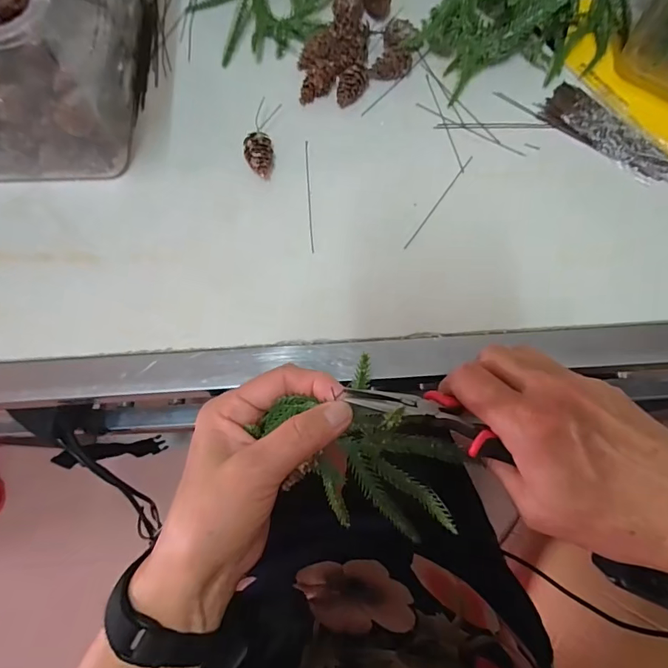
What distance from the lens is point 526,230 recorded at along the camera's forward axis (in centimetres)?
34.9

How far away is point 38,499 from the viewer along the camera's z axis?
41.67 inches

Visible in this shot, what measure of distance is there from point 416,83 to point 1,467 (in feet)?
3.703

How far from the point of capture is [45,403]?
12.62 inches

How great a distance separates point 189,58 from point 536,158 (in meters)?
0.308

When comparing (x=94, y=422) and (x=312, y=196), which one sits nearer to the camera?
(x=312, y=196)

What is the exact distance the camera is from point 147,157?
370 millimetres

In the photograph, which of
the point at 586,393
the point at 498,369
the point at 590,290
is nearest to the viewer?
the point at 586,393

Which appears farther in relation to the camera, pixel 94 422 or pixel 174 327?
pixel 94 422

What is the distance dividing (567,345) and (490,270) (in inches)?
3.04

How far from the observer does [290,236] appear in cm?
35.2

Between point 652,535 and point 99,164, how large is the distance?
0.408 metres

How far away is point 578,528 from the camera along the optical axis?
203mm

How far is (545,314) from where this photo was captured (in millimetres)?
332

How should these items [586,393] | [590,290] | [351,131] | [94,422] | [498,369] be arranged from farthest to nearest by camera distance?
[94,422] → [351,131] → [590,290] → [498,369] → [586,393]

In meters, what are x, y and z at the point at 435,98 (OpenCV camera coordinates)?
(0.086, -0.199, 0.381)

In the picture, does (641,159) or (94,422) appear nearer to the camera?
(641,159)

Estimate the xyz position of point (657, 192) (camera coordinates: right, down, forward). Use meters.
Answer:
(0.254, -0.111, 0.355)

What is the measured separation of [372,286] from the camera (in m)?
0.338

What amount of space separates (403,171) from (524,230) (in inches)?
4.16

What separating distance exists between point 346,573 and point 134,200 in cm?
34.3

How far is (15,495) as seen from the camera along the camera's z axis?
1.028 metres

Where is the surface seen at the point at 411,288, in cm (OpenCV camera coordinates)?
(5.8, -3.4, 33.7)
